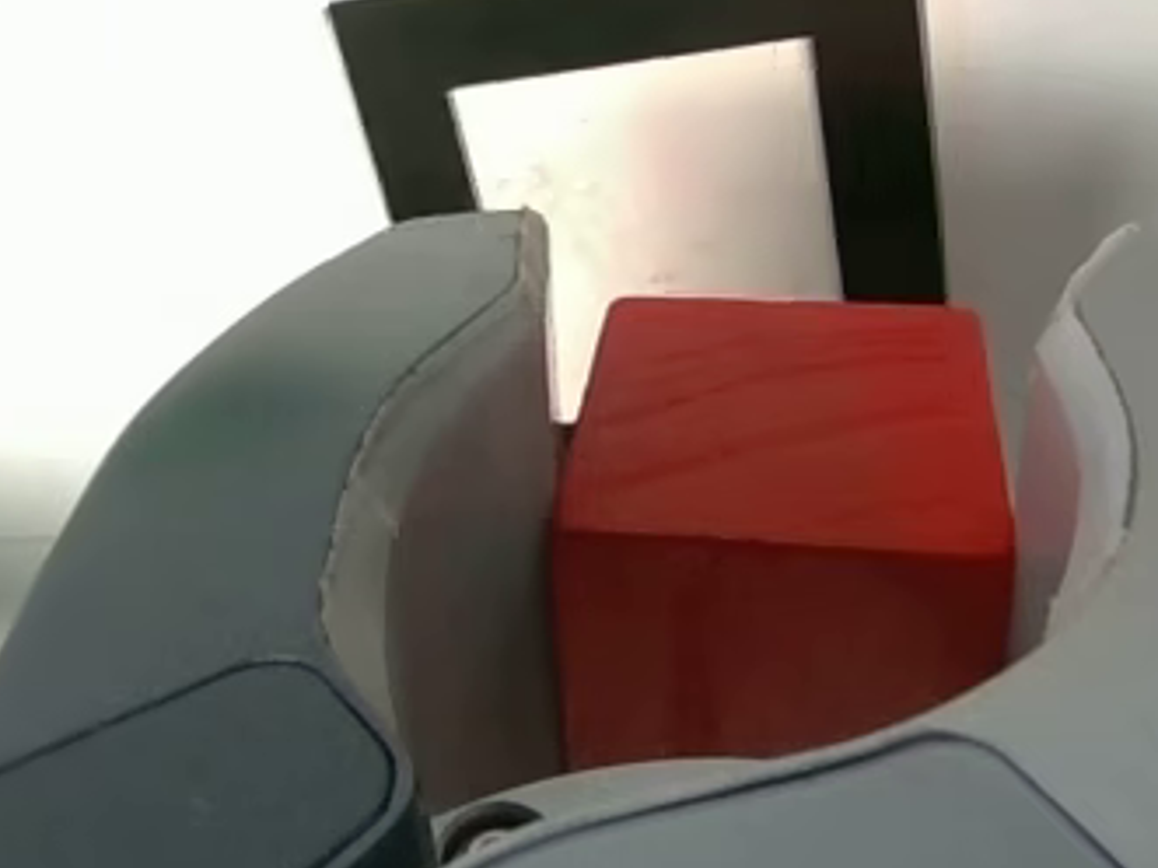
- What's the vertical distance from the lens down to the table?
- 217 mm
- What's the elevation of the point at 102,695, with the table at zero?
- 170 mm
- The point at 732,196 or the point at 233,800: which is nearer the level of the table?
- the point at 732,196
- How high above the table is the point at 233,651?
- 166 mm
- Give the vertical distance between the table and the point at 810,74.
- 0 mm
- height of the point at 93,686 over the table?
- 170 mm
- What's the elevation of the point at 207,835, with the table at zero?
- 178 mm
